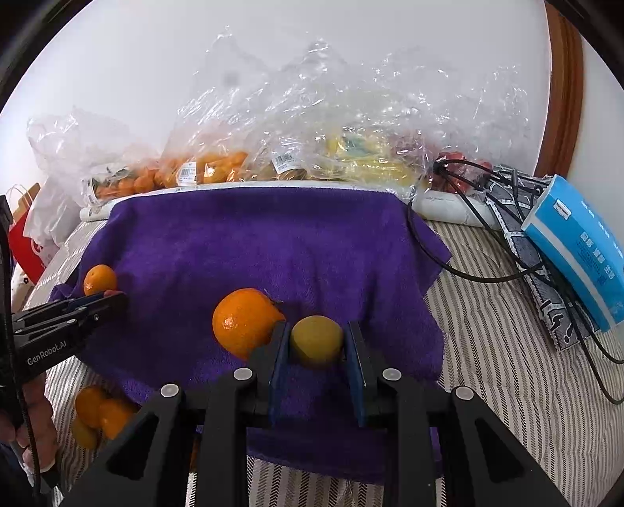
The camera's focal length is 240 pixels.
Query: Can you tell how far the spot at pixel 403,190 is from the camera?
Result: ~21.3 centimeters
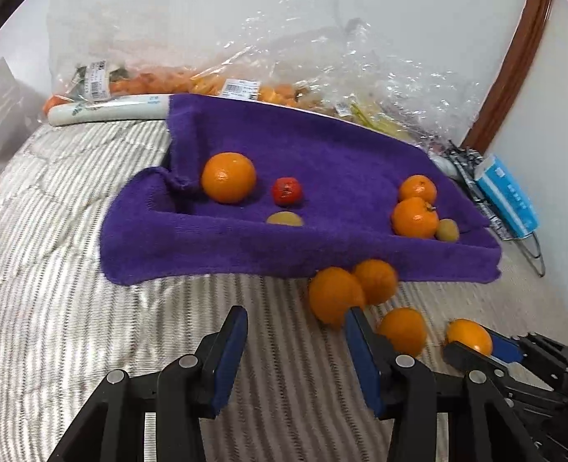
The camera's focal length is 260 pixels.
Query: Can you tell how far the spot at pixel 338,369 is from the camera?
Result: ~12.9 centimeters
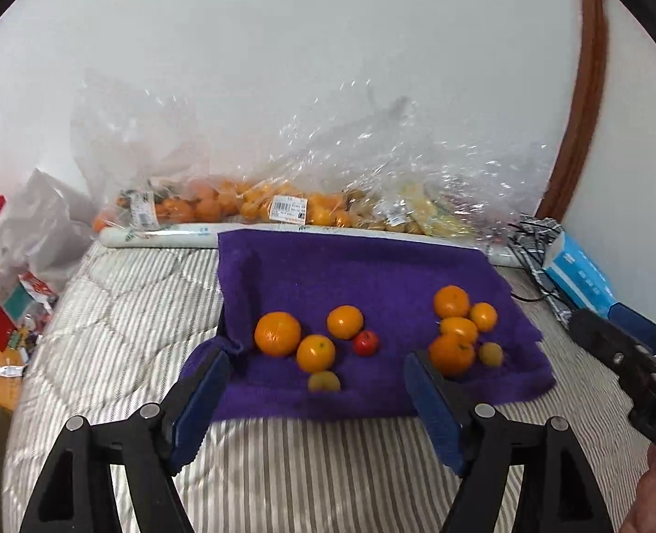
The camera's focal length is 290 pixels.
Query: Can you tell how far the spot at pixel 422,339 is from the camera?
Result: ~28.3 centimeters
